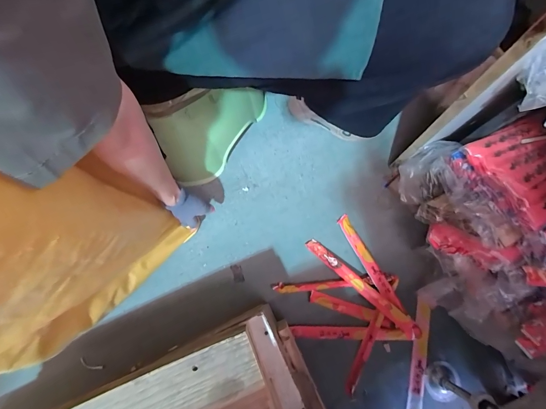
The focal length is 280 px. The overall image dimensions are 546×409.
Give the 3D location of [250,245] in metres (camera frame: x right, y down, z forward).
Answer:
(-0.052, 0.095, 0.655)

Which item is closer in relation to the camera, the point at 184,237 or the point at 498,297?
the point at 498,297

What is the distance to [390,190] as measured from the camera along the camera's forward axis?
2.221 feet

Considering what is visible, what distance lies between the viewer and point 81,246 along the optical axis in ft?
0.98

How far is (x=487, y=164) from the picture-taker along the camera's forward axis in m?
0.45

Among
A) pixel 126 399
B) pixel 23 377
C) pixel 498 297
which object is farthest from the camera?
pixel 23 377

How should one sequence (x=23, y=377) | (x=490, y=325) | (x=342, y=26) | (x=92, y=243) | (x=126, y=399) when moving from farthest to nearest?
(x=23, y=377), (x=490, y=325), (x=126, y=399), (x=92, y=243), (x=342, y=26)

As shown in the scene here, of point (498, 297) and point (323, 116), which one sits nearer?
point (498, 297)

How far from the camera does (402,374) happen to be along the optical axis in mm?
582

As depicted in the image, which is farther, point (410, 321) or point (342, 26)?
point (410, 321)

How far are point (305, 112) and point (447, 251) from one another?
414mm

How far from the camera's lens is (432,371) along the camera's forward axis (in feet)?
1.95

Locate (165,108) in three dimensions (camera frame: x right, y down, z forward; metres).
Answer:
(-0.181, -0.162, 0.481)

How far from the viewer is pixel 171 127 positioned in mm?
512

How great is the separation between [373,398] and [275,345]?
293 millimetres

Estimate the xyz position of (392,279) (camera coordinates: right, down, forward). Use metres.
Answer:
(0.260, 0.162, 0.617)

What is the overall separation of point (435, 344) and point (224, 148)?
0.63 m

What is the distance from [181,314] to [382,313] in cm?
42.2

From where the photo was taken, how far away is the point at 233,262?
2.112 feet

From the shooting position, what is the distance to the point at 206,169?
2.120 ft

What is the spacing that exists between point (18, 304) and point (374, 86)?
0.42 metres

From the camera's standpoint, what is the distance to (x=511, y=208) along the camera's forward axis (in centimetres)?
45.4

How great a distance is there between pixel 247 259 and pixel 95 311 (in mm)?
298
